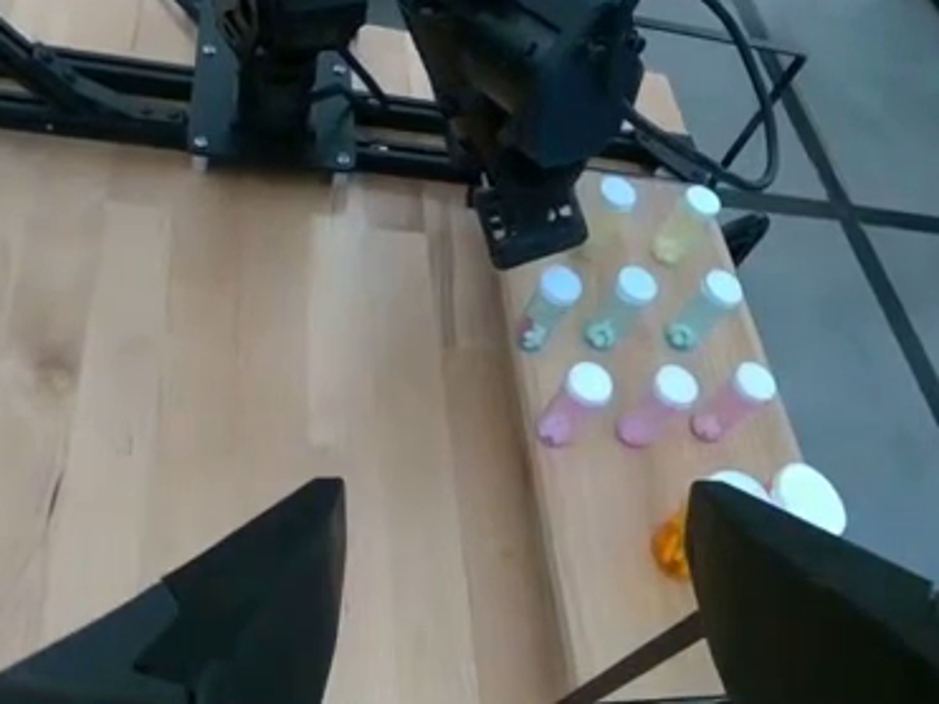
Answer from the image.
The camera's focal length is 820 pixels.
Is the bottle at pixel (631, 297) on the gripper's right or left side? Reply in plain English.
In this image, the bottle at pixel (631, 297) sits on the gripper's right.
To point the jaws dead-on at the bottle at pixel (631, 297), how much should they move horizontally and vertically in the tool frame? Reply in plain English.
The in-plane displacement from the gripper axis to the bottle at pixel (631, 297) amounts to 4.4 in to the right and 3.1 in down.
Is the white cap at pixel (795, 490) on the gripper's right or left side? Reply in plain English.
In this image, the white cap at pixel (795, 490) sits on the gripper's right.
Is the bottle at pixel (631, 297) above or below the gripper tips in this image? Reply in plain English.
The bottle at pixel (631, 297) appears above the gripper tips in the image.
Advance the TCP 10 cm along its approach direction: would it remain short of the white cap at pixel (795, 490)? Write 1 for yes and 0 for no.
1
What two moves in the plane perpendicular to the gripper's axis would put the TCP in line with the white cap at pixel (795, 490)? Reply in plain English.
To line the gripper up with the white cap at pixel (795, 490) in its own frame, it should move 7.5 in to the right and 6.4 in down.
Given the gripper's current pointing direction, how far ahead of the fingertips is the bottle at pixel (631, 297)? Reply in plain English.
Only counting the approach direction, the bottle at pixel (631, 297) is forward of the fingertip plane by 16.1 in.
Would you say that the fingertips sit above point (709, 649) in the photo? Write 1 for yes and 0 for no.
1.
